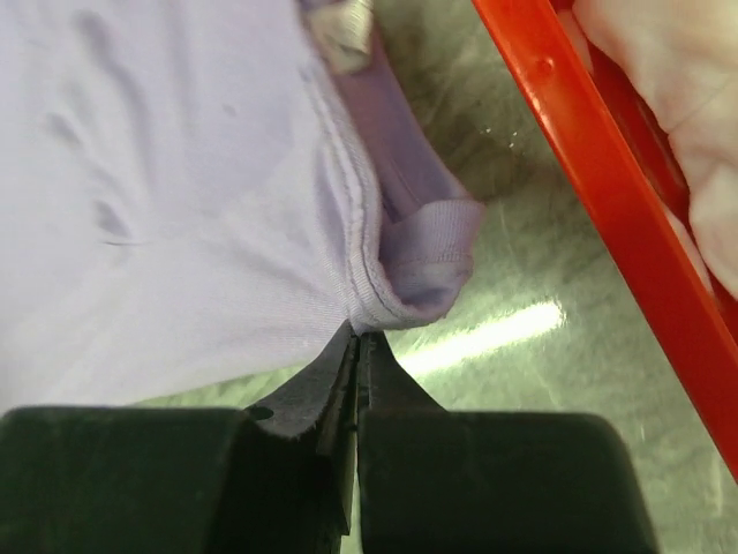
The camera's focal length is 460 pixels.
Q1. How far off is the red tray @ (600,196) from whoever took this picture? I need it in centimetres.
A1. approx. 10.4 centimeters

Q2. How far off is the surface at (558,261) from whoever took this picture? I need it in centimetres.
A2. approx. 18.6 centimeters

Q3. How far off is the small white label @ (344,32) from whoever took this picture? I need it in centimetres.
A3. approx. 18.9 centimeters

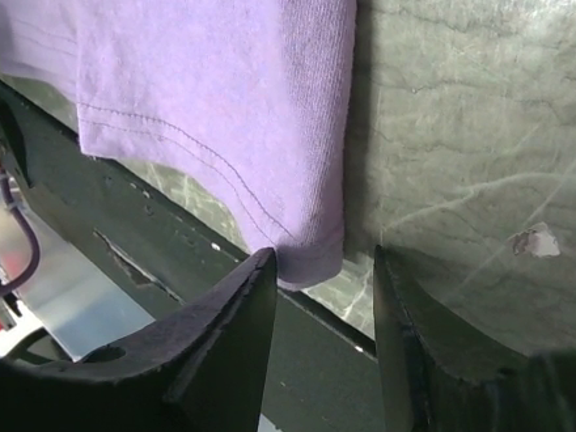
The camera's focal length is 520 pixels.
Q4. How far off is the dark rail @ (173,232) from whoever took this picture? I need it in centimetres.
A4. approx. 25.4 centimeters

Q5. How far off is the surface at (473,75) from whoever took this picture? I need it in centimetres.
A5. approx. 9.7 centimeters

Q6. How far off is the surface at (542,246) from whoever took this picture? I need it in centimetres.
A6. approx. 10.5 centimeters

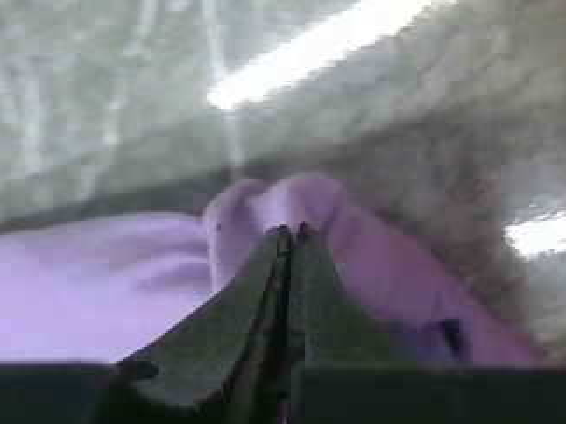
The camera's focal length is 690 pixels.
Q7. How far off is the surface at (461,56) from whoever took this picture? I need it in centimetres.
A7. approx. 19.4 centimeters

Q8. How far off is the surface at (163,179) from whoever took this picture? I need it in centimetres.
A8. approx. 26.8 centimeters

Q9. How far off is the surface at (512,13) from whoever took this picture? I need it in centimetres.
A9. approx. 18.2 centimeters

